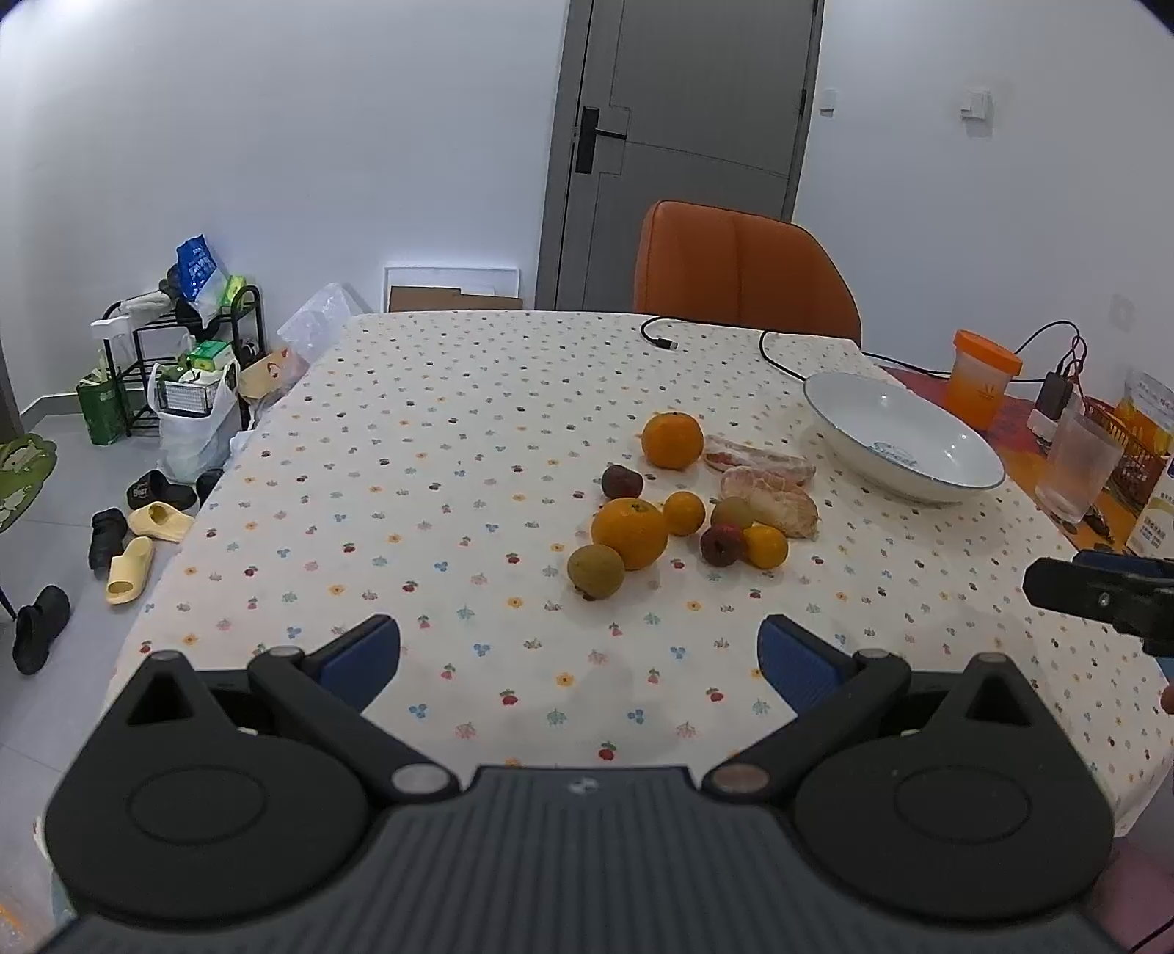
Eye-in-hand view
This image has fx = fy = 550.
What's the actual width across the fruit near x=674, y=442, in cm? 4.4
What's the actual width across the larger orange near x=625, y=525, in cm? 3.9
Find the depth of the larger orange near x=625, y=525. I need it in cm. 27.6
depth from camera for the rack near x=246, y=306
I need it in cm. 155.0
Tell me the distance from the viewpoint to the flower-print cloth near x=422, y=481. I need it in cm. 33.4
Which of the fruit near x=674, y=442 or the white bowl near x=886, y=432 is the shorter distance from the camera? fruit
